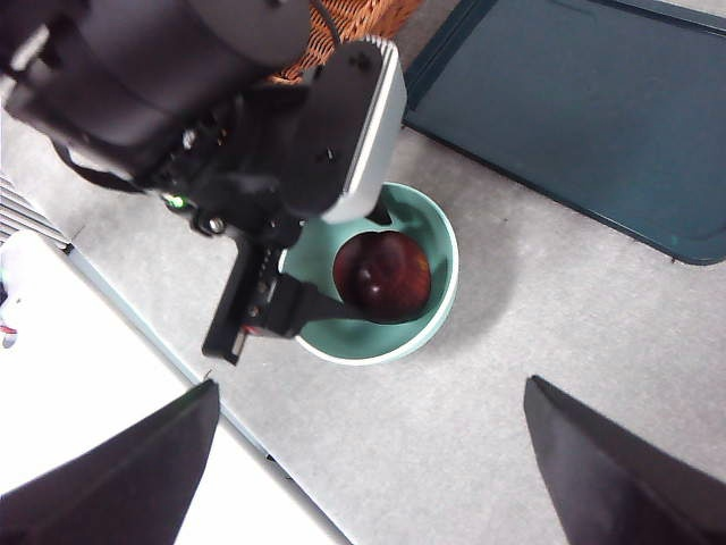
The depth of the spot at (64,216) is 0.514 metres.
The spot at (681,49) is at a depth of 0.349 metres.
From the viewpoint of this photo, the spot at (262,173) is 0.199 metres away.
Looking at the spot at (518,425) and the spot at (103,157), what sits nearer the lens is the spot at (103,157).
